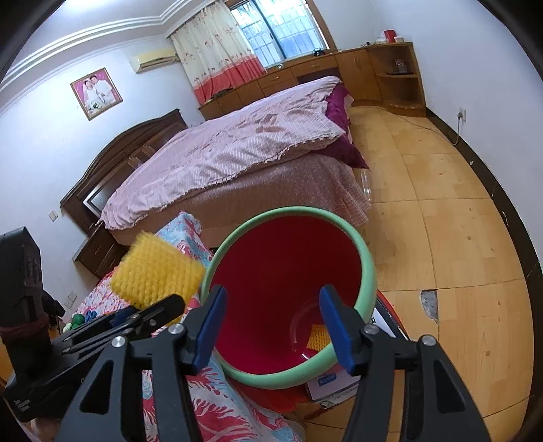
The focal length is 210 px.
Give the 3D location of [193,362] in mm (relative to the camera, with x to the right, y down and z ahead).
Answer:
(-30, 48, 64)

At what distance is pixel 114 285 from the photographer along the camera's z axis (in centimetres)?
14.3

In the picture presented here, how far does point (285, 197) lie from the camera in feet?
2.168

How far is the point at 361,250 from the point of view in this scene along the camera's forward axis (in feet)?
0.676

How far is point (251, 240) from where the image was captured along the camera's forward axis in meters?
0.337

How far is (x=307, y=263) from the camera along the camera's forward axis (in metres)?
0.366

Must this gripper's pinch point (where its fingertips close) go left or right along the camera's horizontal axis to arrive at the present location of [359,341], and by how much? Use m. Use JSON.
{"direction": "right", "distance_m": 0.035}

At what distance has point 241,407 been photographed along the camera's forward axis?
139 millimetres

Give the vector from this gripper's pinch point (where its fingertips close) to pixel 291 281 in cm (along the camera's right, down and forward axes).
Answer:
(3.7, 5.3, 27.3)

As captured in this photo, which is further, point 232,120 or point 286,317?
point 232,120

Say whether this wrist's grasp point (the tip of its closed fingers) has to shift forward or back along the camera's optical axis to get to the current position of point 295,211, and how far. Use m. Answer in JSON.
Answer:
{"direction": "forward", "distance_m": 0.170}

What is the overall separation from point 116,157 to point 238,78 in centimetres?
207.9

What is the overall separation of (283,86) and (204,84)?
1372mm

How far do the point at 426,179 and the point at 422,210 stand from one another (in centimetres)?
28.2

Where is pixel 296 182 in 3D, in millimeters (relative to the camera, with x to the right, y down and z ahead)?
(74, -166, 623)

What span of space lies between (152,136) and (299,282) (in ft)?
8.941

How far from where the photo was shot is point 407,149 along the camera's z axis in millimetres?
1182

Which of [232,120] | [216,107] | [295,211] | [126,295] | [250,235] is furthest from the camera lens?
[216,107]

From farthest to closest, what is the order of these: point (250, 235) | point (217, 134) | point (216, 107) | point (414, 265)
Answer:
point (216, 107), point (217, 134), point (414, 265), point (250, 235)

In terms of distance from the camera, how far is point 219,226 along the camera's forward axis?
0.852 m

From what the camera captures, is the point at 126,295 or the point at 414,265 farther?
the point at 414,265

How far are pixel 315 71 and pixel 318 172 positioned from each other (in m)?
2.442

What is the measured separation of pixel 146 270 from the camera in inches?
6.74

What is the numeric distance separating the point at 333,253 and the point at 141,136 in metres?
2.715

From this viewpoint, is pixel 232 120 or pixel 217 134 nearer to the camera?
pixel 217 134

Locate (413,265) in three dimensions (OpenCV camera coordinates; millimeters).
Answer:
(545, 112, 670)

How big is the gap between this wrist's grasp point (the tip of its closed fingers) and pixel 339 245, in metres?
0.179
